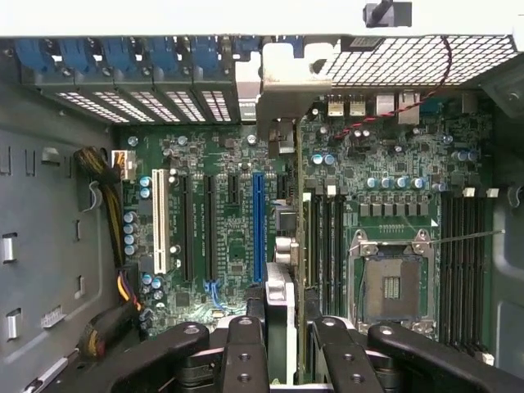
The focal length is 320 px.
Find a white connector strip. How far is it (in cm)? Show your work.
Location: (160, 221)
Opposite edges: (160, 169), (161, 273)
Size in the image = sqrt((161 - 160)^2 + (273 - 169)^2) = 104 px
True size ≈ 8.6 cm
Depth = focal length * true size / size in the image = 320 * 8.6 / 104 = 26.5 cm
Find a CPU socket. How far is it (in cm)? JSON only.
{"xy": [392, 283], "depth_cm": 28.2}
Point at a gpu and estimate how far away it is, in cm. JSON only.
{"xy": [283, 283], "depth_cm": 13.4}
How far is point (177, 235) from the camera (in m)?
0.276
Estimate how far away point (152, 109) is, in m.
0.220
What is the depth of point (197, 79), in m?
0.167
